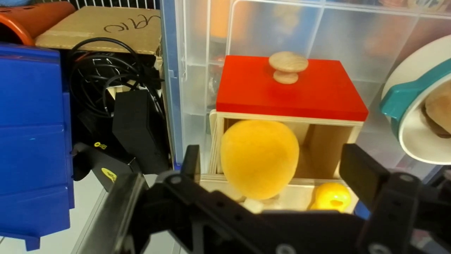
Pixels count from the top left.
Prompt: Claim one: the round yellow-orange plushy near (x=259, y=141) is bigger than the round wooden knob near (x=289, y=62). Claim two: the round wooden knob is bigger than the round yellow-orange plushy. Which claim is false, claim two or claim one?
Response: claim two

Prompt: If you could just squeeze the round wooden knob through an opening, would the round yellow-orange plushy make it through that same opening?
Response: no

